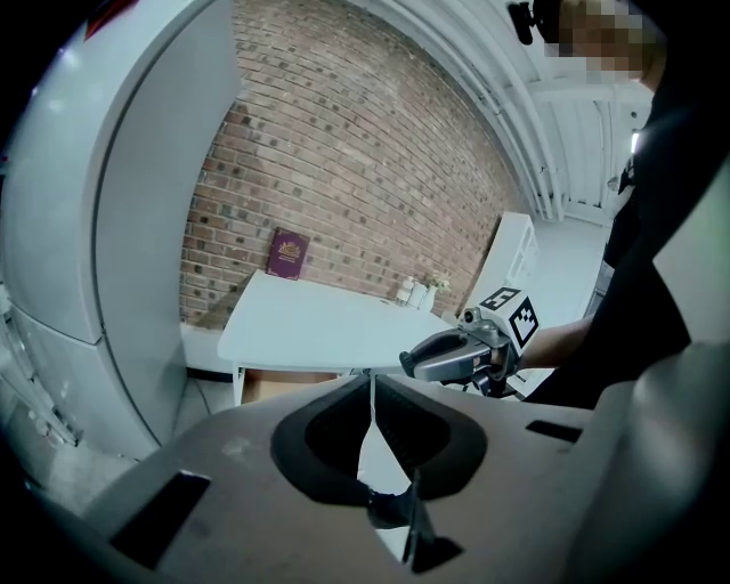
<question>Which of the point at <242, 324> and the point at <430, 374> is the camera farther from?</question>
<answer>the point at <242, 324></answer>
<question>Which of the point at <491, 275> and the point at <463, 163> is the camera farther from?</question>
<answer>the point at <491, 275></answer>
<question>Which of the point at <390, 234> and the point at <268, 230> is the camera farther from?</question>
<answer>the point at <390, 234></answer>
<question>Calculate the distance from the point at <390, 234> to the point at <463, 163>.</question>
<answer>Looks like 89.5 cm.</answer>
<question>Estimate depth: the point at <513, 267>.</question>
<answer>The point at <513, 267> sits about 138.4 cm away.</answer>
